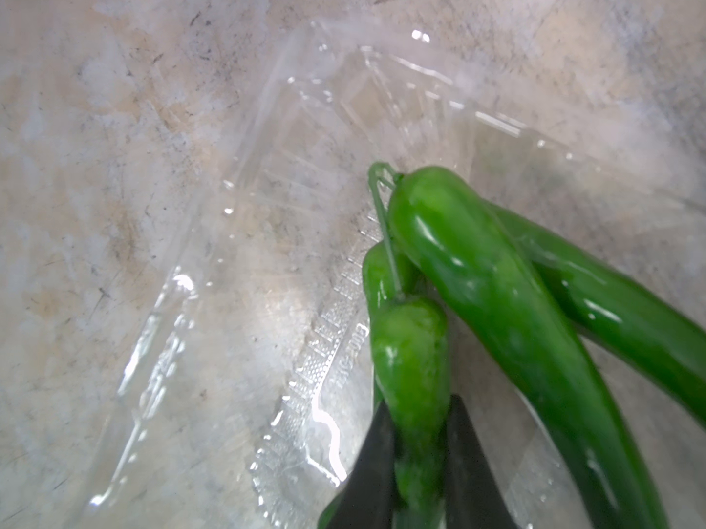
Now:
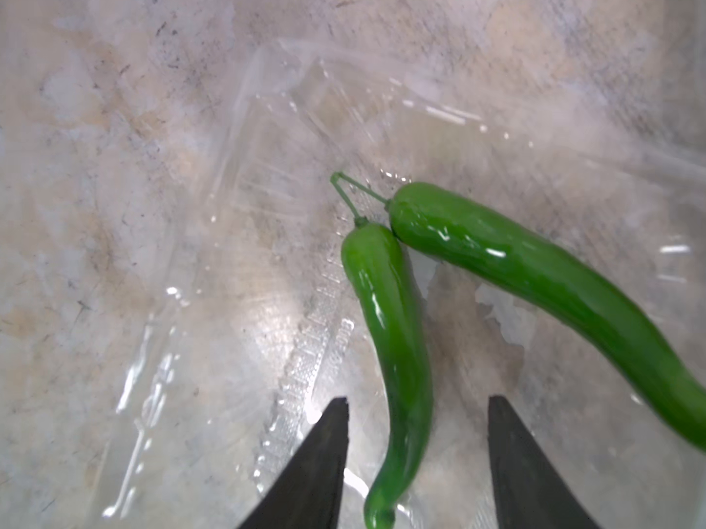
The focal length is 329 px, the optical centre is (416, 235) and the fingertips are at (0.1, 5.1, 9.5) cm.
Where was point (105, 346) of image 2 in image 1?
[121, 336]
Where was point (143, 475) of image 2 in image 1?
[135, 465]
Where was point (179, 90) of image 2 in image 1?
[208, 83]
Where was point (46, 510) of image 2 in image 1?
[57, 489]
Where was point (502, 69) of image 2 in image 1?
[551, 82]
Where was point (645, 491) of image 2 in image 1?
out of view
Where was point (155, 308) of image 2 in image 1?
[160, 298]
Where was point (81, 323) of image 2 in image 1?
[101, 310]
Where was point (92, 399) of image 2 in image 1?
[105, 387]
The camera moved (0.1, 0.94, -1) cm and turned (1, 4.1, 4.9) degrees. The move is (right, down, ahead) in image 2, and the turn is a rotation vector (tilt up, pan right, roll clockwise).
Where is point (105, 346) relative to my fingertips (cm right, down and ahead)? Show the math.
Same point in image 1: (121, 336)
Lens distortion: small
Corrected for the turn = (121, 336) rotated by (-1, -4.1, -4.9) degrees = (84, 378)
Parallax in y = 378 - 346 = 32 px
Pixels from centre = 378 - 235 = 143 px
Depth = (focal length * move down - pixels from centre * move ahead) / parallax = (329 * 0.94 - 143 * (-1)) / 32 = (309.26 - (-143)) / 32 = 452.26 / 32 = 14.1 cm
Right of the camera ≈ -13.4 cm
Down from the camera ≈ 4.5 cm
Offset = (right, down, depth) - fingertips = (-13.4, 4.5, 14.1) - (0.1, 5.1, 9.5) = (-13.5, -0.6, 4.6) cm
Between the fingers? no
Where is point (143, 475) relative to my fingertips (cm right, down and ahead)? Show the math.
Same point in image 1: (135, 465)
Lens distortion: small
Corrected for the turn = (135, 465) rotated by (-1, -4.1, -4.9) degrees = (111, 516)
Parallax in y = 516 - 475 = 41 px
Pixels from centre = 516 - 235 = 281 px
Depth = (focal length * move down - pixels from centre * move ahead) / parallax = (329 * 0.94 - 281 * (-1)) / 41 = (309.26 - (-281)) / 41 = 590.26 / 41 = 14.4 cm
Right of the camera ≈ -12.0 cm
Down from the camera ≈ 9.9 cm
Offset = (right, down, depth) - fingertips = (-12.0, 9.9, 14.4) - (0.1, 5.1, 9.5) = (-12.1, 4.8, 4.9) cm
Between the fingers? no
